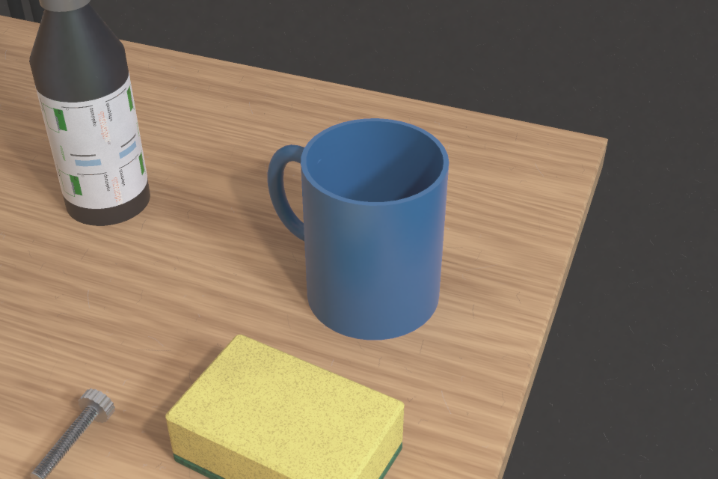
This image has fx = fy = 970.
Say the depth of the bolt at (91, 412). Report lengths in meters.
~0.52 metres
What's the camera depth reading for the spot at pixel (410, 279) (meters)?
~0.55 metres
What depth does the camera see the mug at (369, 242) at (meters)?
~0.53 metres
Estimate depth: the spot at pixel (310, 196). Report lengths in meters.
~0.53 metres
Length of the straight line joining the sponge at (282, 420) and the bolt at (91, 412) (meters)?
~0.11 metres
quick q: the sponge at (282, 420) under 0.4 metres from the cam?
no
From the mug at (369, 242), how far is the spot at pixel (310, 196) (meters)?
~0.04 metres
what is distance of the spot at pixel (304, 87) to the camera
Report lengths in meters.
~0.79 metres
